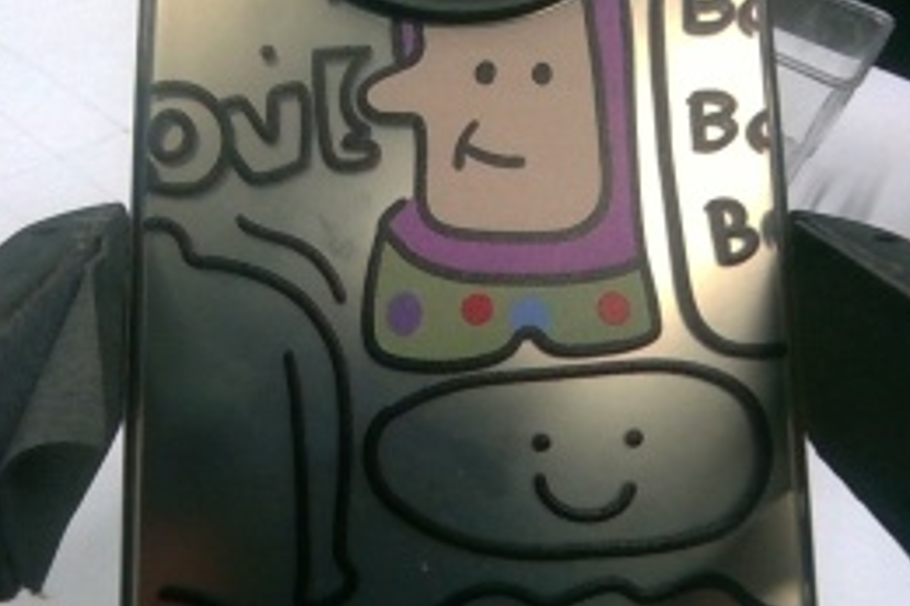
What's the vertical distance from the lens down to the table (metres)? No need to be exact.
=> 0.18
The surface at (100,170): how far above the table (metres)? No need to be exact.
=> 0.00
